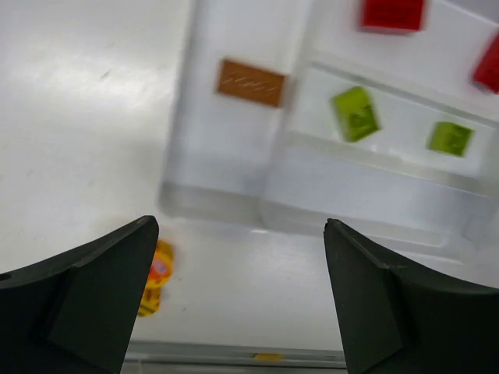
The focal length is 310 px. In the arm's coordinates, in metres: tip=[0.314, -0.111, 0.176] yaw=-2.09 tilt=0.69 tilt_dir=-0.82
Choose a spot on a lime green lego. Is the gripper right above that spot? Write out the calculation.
Lime green lego: pixel (354, 108)
Spot straight below the gripper: (205, 169)
Offset right in the picture ≈ 0.141 m
Offset up in the picture ≈ 0.060 m
Picture right, in the arm's axes = (cos(yaw), sin(yaw)) = (cos(-2.09), sin(-2.09)) = (-0.496, -0.868)
Picture up, in the arm's axes = (-sin(yaw), cos(yaw)) = (0.868, -0.496)
Move = offset right · picture right + offset up · picture up = 0.141 · (-0.496, -0.868) + 0.060 · (0.868, -0.496) = (-0.018, -0.152) m
New position = tip + move = (0.314, -0.111) + (-0.018, -0.152) = (0.296, -0.263) m
Length of the move = √((-0.018)² + (-0.152)²) = 0.153 m
Lined up (within 0.02 m)? 0.153 ≥ 0.02, so no
